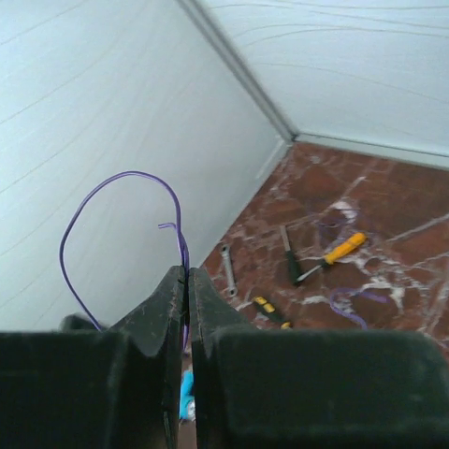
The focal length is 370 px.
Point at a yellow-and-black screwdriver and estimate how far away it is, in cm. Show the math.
Location: (359, 238)
Opposite edges: (298, 282), (364, 234)
Size in the image = √((364 − 298)² + (282 − 234)²) = 82 px
Actual size ≈ 13.7 cm
Depth = focal length × actual size / size in the image = 370 × 13.7 / 82 = 61.8 cm
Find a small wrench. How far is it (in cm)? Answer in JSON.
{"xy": [232, 290], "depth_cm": 75.6}
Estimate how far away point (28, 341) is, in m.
0.04
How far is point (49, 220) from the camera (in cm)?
72.1
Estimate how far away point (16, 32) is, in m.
0.60
